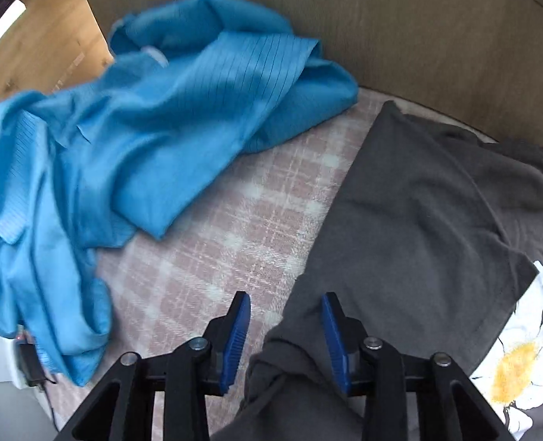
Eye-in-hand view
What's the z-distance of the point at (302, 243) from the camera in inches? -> 6.0
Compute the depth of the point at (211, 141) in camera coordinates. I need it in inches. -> 6.0
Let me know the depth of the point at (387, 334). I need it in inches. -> 4.7
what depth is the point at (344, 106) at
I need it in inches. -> 6.4
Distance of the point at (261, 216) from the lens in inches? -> 6.4
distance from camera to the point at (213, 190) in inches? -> 6.8
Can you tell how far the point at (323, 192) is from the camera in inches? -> 6.3
